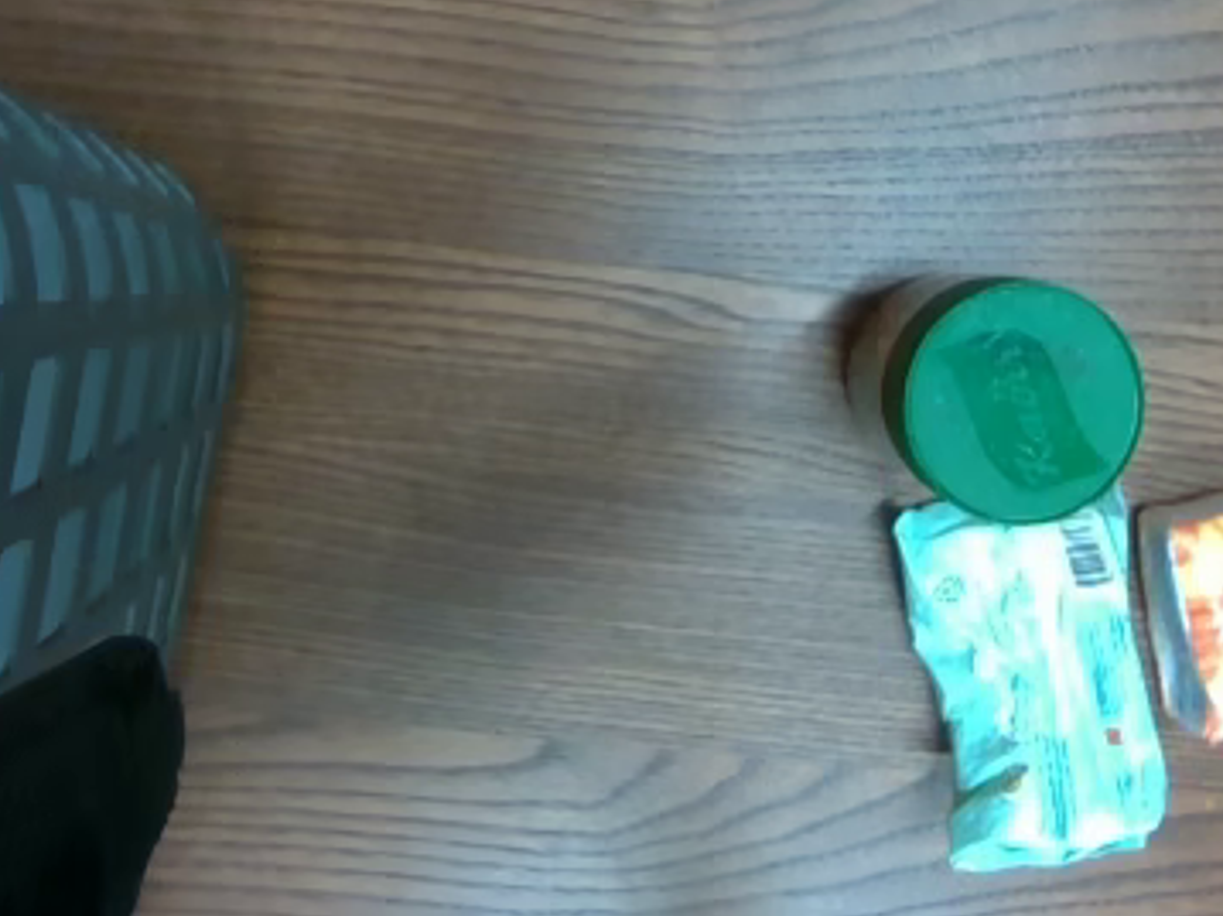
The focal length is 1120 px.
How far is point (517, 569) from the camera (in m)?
0.374
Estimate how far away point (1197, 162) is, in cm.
38.0
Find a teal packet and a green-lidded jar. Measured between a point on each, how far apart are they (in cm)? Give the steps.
Teal packet: pixel (1012, 586), depth ≈ 35.7 cm
Green-lidded jar: pixel (999, 391), depth ≈ 29.4 cm
Difference across the image ≈ 7.0 cm
Depth difference = 35.7 − 29.4 = 6.3 cm
Straight-line distance = √(difference across the image² + depth difference²) = √(7.0² + 6.3²) = 9.4 cm
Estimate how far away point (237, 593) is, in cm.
37.0
